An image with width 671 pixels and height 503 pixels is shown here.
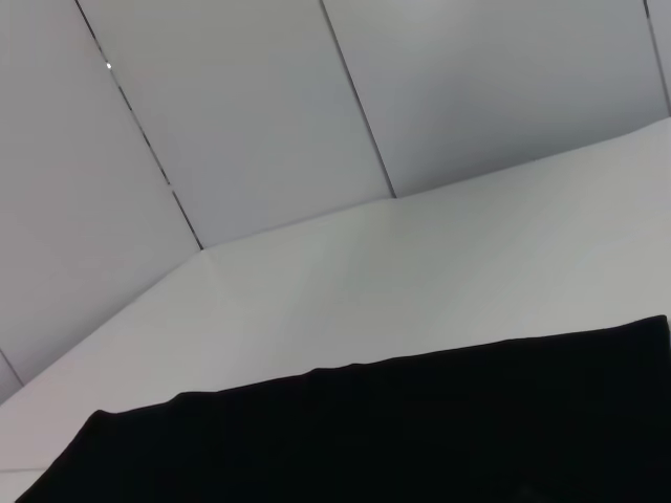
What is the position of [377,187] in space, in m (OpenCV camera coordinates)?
(0.058, -0.105, 1.006)

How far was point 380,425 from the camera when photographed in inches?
17.36

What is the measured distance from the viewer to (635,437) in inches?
13.26

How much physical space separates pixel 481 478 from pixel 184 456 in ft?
0.857

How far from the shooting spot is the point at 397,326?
576 millimetres

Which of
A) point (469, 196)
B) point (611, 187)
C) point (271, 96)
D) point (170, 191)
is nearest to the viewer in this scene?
point (611, 187)

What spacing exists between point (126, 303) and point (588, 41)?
2.619 feet

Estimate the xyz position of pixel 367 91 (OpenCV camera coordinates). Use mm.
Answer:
(38, -240, 944)

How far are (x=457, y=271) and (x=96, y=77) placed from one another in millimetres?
749

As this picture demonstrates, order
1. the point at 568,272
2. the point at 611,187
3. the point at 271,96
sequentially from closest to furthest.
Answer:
1. the point at 568,272
2. the point at 611,187
3. the point at 271,96

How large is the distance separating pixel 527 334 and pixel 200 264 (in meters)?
0.737

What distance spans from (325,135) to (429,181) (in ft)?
0.587

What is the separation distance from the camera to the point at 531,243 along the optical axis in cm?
62.8

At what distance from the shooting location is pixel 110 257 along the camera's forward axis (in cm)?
105.0

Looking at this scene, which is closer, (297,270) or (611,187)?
(611,187)

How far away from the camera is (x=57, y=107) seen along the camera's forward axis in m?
1.007

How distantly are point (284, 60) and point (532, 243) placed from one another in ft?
1.709

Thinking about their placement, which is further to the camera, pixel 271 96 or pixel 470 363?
pixel 271 96

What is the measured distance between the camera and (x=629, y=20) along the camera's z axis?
31.27 inches

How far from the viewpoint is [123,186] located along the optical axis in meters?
1.084

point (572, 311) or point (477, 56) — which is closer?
point (572, 311)

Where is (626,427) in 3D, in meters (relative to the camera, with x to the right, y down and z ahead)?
(0.154, 0.094, 0.347)

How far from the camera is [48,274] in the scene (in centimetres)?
96.3
